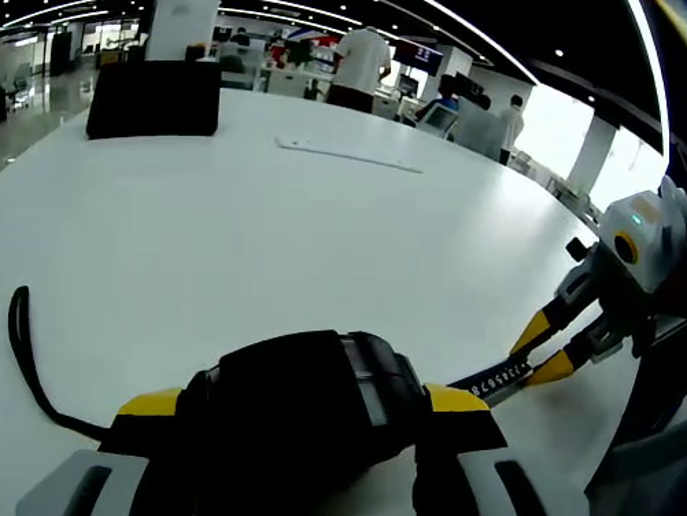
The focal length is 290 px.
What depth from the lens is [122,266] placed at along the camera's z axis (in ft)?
0.544

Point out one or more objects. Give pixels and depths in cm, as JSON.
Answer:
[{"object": "tape measure case", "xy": [306, 438], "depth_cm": 6.0}]

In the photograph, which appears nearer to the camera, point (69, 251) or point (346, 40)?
point (69, 251)

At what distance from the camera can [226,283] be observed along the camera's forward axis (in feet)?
0.631

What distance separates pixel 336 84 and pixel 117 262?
2786 mm

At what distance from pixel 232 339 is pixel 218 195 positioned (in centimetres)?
16.8

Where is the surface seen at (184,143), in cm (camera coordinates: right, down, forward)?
(-22.3, -16.3, 34.7)

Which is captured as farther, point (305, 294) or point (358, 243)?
point (358, 243)

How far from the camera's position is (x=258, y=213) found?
0.880 ft

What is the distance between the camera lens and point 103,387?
0.340 ft

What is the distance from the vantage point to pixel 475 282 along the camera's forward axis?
11.66 inches

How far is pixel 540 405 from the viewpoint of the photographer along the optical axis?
7.29 inches

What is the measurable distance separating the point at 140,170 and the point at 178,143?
10.3cm

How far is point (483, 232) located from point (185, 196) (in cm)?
40.7

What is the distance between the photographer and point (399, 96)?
11.472ft

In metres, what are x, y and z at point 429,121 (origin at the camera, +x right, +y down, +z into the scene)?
(0.917, -1.387, 2.687)

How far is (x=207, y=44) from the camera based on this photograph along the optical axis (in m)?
3.423

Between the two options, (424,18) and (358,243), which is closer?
(358,243)
